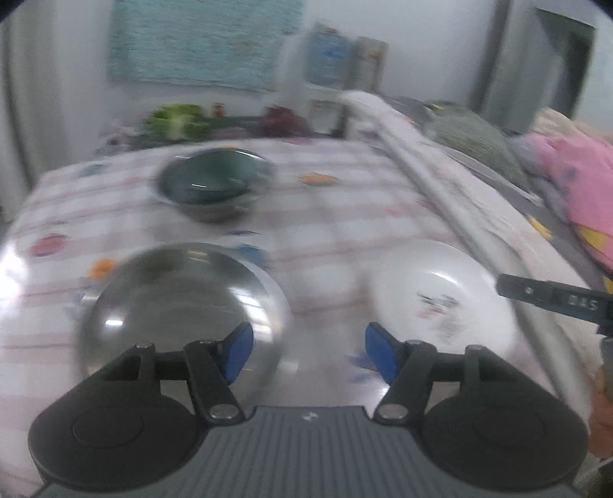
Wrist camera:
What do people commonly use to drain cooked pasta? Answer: A colander
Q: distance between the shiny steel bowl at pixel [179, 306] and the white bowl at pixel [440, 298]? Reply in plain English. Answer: Around 28.8 cm, point to point.
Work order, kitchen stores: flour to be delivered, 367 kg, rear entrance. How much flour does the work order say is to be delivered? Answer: 367 kg
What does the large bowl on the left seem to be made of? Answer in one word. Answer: Metal
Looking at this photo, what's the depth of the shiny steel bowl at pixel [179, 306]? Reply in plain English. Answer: About 25.4 cm.
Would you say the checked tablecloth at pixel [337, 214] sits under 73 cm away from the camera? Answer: Yes.
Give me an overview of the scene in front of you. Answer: You are facing a table covered with a pale patterned cloth, with a large shiny bowl on the left, a white bowl on the right and a darker bowl further back. Something leafy and green sits at the far edge of the table, and a bluish-green cloth hangs behind it. Another black device reaches in from the right side.
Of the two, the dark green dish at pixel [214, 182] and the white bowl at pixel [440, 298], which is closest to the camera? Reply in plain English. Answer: The white bowl is nearer the lens.
